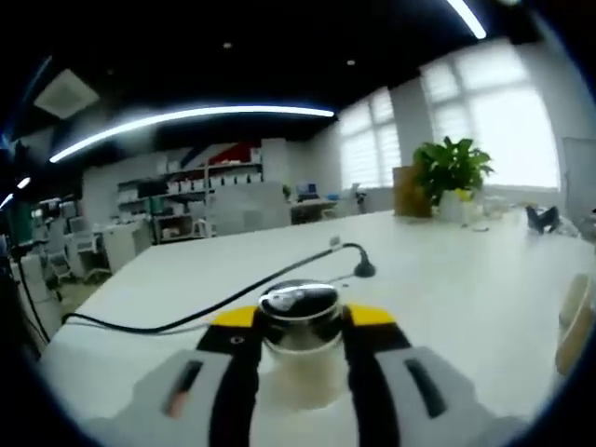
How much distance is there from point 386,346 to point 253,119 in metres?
5.03

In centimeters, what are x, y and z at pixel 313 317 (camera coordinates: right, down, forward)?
(0.5, 4.9, 9.1)

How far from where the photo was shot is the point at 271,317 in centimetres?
9.4

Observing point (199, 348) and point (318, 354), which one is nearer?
point (199, 348)

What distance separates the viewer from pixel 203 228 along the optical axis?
2.23 meters

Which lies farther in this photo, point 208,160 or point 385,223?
point 208,160

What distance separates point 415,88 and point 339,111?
2.08 metres

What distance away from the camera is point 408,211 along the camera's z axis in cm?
85.8

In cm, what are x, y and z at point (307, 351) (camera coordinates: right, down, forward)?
(0.3, 7.7, 9.7)

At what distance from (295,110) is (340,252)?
3583mm

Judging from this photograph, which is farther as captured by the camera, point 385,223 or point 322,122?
point 322,122

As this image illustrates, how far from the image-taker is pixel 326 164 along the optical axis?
477.1 centimetres

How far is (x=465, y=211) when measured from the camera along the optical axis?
539 millimetres

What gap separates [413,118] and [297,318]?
10.179ft

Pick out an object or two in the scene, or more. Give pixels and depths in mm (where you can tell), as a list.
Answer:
- white table (447, 298): 187 mm
- clear seasoning bottle (300, 349)

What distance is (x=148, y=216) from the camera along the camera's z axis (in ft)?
9.80

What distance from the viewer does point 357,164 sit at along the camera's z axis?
370.6 centimetres

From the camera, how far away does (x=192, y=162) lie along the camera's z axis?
4.21 m
